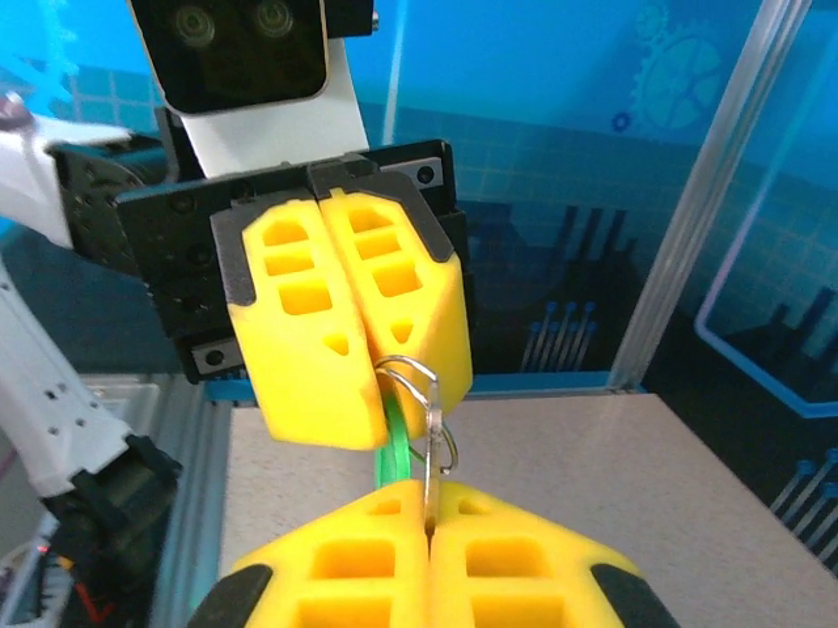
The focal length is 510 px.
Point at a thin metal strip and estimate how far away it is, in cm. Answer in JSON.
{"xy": [778, 20], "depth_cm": 67.0}
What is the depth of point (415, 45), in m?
0.597
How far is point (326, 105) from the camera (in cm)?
15.7
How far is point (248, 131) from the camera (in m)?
0.151
